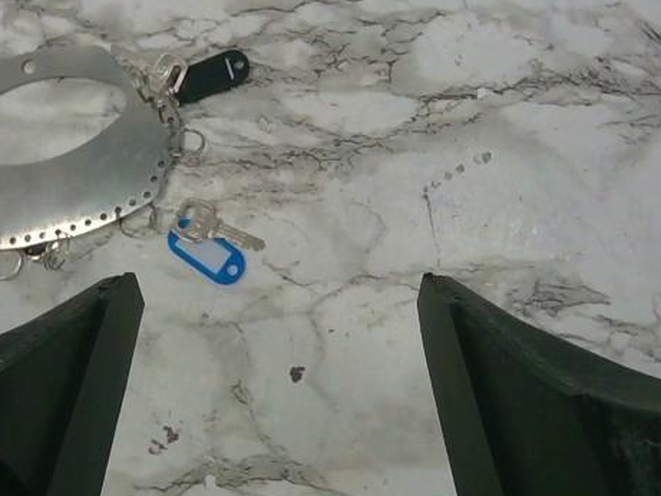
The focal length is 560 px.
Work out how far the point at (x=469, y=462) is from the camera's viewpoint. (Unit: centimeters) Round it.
It's roughly 12 centimeters from the lens.
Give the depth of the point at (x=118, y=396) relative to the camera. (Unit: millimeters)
Maybe 135 millimeters.
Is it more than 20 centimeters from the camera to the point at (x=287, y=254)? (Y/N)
Y
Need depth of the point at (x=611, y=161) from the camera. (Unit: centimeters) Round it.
Around 31 centimeters.
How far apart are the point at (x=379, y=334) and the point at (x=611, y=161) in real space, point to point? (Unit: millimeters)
That's roughly 157 millimeters.
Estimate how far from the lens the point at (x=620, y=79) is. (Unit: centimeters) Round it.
Approximately 31 centimeters.
